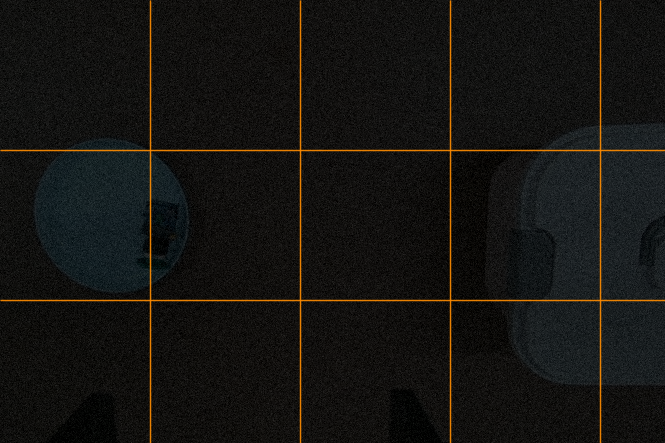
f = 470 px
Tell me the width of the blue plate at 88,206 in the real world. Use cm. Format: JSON {"result_cm": 18.7}
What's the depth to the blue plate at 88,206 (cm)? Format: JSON {"result_cm": 56.4}
